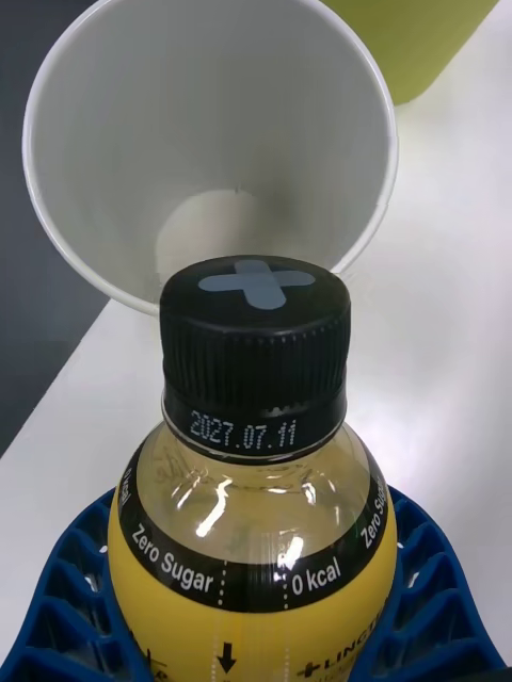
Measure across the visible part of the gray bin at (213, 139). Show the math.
Physical size ≈ 20.5 cm
Edge pixels: (22, 158), (396, 158)
Apparent size = 396 - 22 = 374 px
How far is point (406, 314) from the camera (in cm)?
46.0
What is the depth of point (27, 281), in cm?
45.7
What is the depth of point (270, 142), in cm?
37.6
